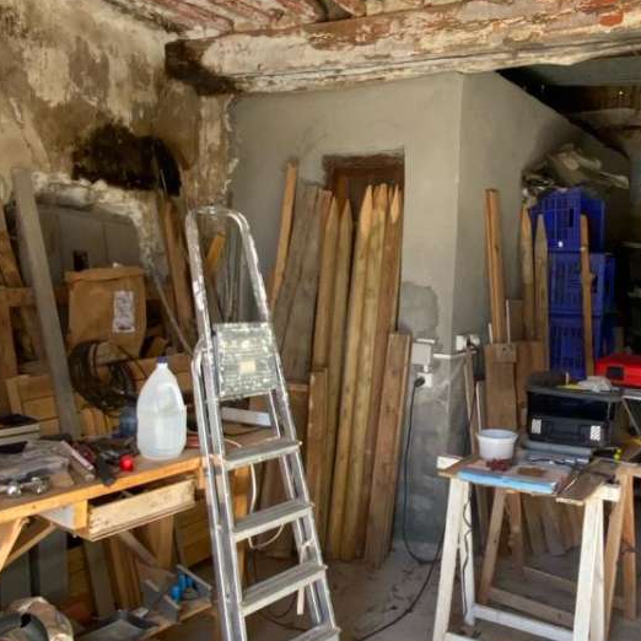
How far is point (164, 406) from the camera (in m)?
2.832
